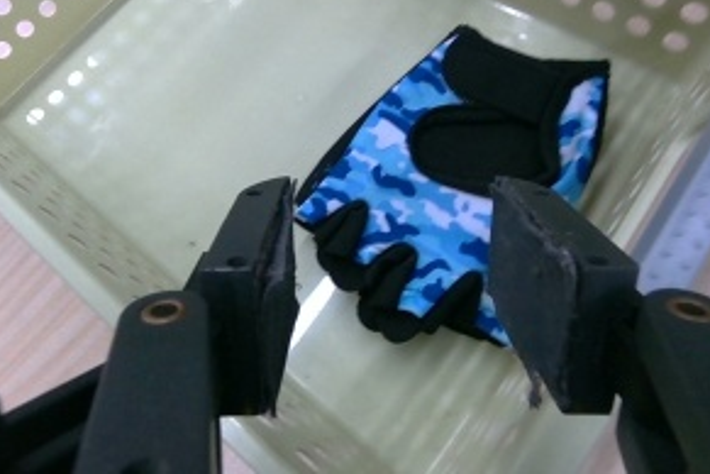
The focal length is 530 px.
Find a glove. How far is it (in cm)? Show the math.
Position in the image: (494, 113)
Edges: (372, 328), (510, 53)
Apparent span = √((510 - 372)² + (328 - 53)²) = 308 px
Real span ≈ 11.5 cm
Depth = focal length · real span / apparent span = 530 · 11.5 / 308 = 19.8 cm
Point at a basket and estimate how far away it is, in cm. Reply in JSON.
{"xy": [130, 69], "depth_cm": 26.8}
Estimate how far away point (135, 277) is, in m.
0.172
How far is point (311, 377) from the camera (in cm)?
19.4
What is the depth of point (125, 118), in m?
0.256
